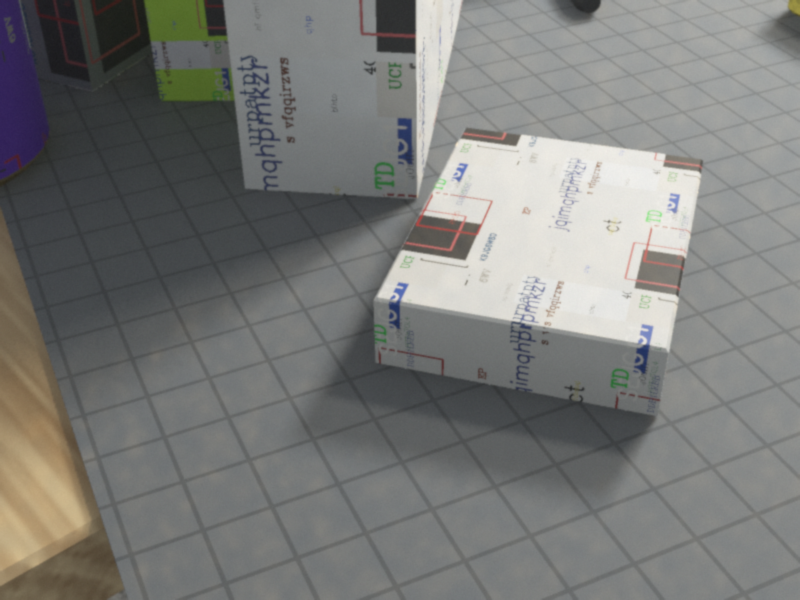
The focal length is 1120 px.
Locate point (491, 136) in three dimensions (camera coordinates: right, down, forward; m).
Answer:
(0.028, -0.051, 0.350)

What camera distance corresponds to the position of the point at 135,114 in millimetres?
412

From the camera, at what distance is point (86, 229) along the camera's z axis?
35.2 centimetres

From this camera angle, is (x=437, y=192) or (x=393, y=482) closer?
(x=393, y=482)

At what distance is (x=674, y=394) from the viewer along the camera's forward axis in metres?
0.288

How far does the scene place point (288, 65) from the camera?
339 millimetres

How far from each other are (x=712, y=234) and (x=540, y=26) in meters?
0.159

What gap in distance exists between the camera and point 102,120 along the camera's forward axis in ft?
1.340

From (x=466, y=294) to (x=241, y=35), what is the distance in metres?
0.112

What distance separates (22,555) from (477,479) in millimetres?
105

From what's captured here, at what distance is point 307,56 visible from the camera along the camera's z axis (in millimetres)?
336

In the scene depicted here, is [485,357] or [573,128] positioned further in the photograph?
[573,128]

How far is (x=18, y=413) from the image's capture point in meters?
0.290

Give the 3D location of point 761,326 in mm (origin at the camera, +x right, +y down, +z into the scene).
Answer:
(99, 7, 309)

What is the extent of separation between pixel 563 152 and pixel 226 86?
13.9 cm

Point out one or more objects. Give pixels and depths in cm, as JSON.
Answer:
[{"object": "box", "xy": [544, 270], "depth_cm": 29.4}]

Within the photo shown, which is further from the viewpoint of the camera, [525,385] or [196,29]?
[196,29]

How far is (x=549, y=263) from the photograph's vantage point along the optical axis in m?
0.296
